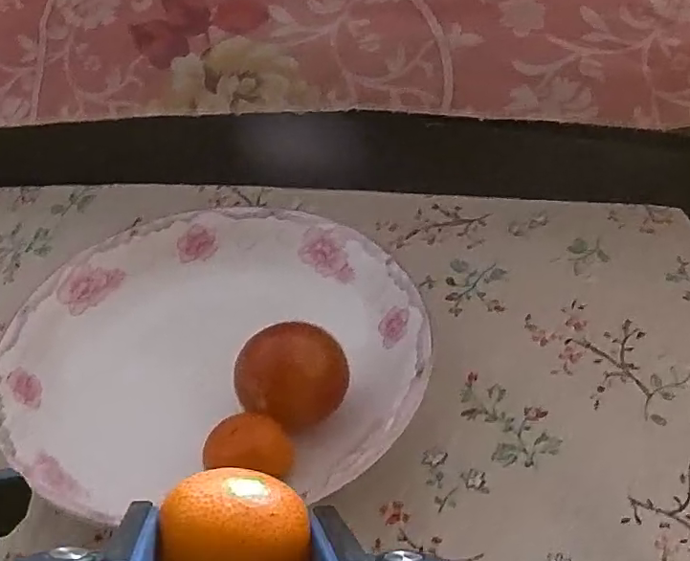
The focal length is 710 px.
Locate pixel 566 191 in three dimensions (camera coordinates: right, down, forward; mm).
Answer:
(125, -51, 386)

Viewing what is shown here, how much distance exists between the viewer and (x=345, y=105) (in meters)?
0.376

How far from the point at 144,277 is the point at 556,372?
0.651ft

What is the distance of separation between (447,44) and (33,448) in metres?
0.276

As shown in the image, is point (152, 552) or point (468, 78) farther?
point (468, 78)

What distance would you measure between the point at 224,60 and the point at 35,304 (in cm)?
16.9

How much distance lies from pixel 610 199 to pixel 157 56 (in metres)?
0.265

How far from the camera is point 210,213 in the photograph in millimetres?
348

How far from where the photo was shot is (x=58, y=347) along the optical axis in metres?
0.301

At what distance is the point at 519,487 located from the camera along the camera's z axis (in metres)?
0.258

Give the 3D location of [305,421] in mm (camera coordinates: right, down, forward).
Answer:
(-14, 52, 258)

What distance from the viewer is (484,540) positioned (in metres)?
0.241

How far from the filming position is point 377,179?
40.1cm

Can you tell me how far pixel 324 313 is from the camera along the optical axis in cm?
32.1

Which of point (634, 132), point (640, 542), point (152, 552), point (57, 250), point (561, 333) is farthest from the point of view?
point (57, 250)

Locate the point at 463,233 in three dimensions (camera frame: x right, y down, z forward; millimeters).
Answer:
(64, -26, 382)

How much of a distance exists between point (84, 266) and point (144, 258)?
31 mm

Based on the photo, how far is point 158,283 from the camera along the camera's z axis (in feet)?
1.110

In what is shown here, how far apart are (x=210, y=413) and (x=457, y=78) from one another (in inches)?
8.32

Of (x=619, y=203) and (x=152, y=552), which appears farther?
(x=619, y=203)

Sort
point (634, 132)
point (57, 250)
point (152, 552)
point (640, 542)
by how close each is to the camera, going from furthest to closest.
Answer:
point (57, 250) > point (634, 132) > point (640, 542) > point (152, 552)

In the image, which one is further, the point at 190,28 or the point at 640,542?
the point at 190,28

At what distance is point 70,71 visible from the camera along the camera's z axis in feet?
1.293
